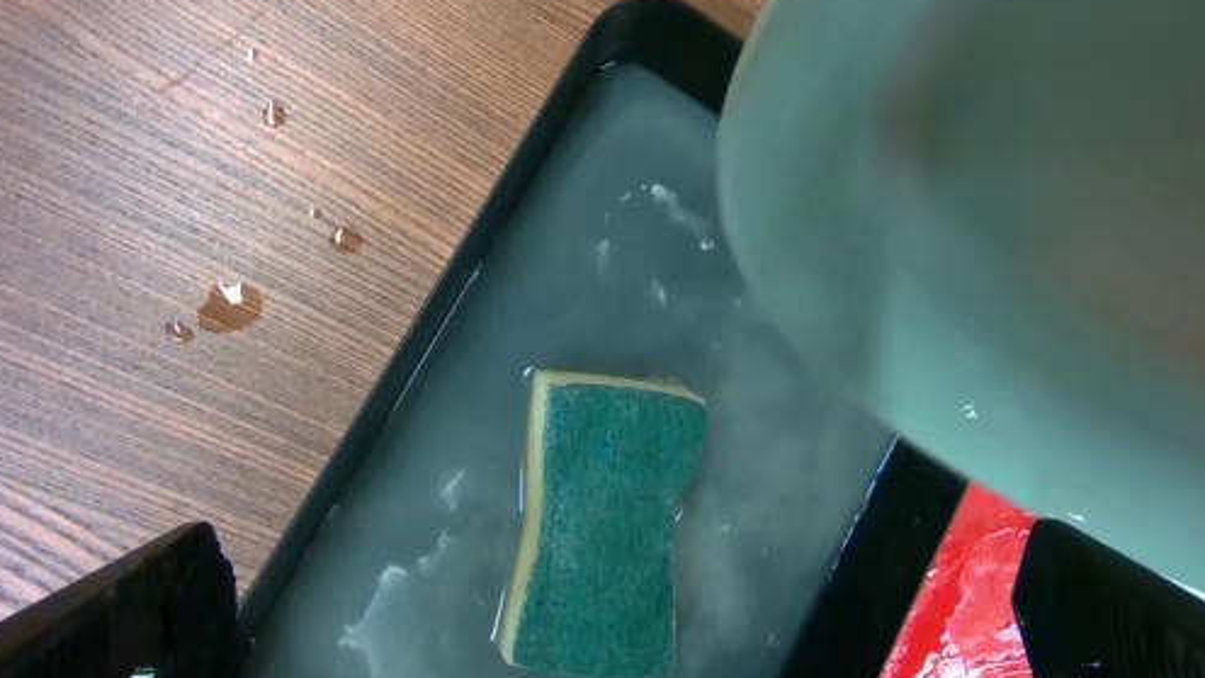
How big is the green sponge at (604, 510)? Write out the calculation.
Physical span ≈ 9.1 cm
Edges: (581, 674), (623, 381)
Span in pixels = sqrt((623 - 581)^2 + (674 - 381)^2) = 296 px
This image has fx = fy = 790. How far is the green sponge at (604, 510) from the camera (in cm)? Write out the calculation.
Depth = focal length * physical span / span in pixels = 790 * 9.1 / 296 = 24.3 cm
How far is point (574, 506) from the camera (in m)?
0.246
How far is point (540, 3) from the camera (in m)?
0.285
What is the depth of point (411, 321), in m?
0.267
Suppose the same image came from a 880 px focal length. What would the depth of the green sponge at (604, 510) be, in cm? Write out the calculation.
Depth = focal length * physical span / span in pixels = 880 * 9.1 / 296 = 27.1 cm
